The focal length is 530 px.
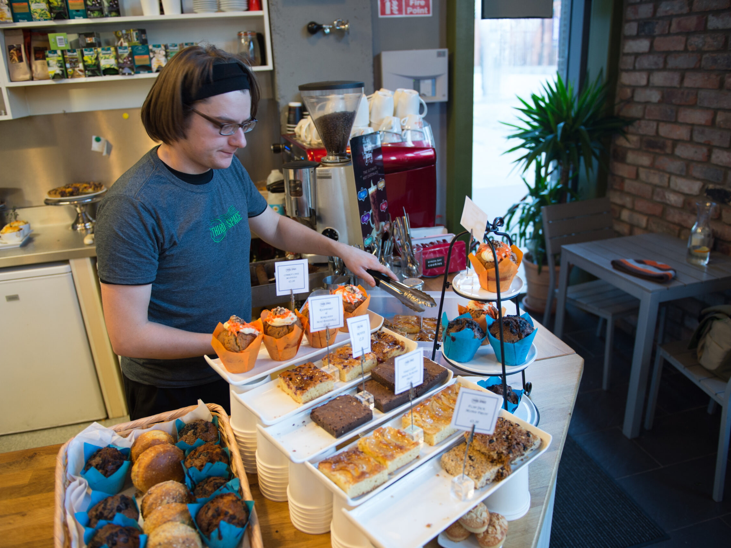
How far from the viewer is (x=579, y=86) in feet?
12.9

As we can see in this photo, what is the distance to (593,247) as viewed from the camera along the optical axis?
306 cm

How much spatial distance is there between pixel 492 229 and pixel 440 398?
1.40 ft

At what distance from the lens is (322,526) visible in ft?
3.54

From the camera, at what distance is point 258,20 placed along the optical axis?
3.05 meters

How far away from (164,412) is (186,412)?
0.17 m

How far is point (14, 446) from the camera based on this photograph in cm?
285

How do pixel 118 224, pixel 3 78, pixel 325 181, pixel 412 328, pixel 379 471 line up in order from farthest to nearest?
pixel 3 78 → pixel 325 181 → pixel 412 328 → pixel 118 224 → pixel 379 471

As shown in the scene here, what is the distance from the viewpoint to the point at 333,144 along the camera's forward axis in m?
2.20

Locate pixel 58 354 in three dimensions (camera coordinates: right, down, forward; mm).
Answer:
(-1637, 428, 2840)

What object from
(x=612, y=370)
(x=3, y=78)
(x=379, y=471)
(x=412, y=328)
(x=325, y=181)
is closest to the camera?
(x=379, y=471)

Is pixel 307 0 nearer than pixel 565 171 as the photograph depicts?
Yes

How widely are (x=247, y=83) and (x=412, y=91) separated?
1.52 metres

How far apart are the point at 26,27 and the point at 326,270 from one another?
2.12 m

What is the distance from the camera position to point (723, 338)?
2.27 metres

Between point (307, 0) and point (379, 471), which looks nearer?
point (379, 471)

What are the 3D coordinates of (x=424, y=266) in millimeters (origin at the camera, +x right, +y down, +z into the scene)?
(244, -33, 2212)

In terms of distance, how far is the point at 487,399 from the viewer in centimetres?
96

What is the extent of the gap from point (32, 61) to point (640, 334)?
135 inches

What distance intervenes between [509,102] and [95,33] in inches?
125

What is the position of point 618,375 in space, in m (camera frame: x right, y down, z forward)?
(1.53, 0.61, 3.22)

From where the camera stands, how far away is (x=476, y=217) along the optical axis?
1.37 meters

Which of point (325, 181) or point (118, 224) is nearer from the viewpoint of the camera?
point (118, 224)
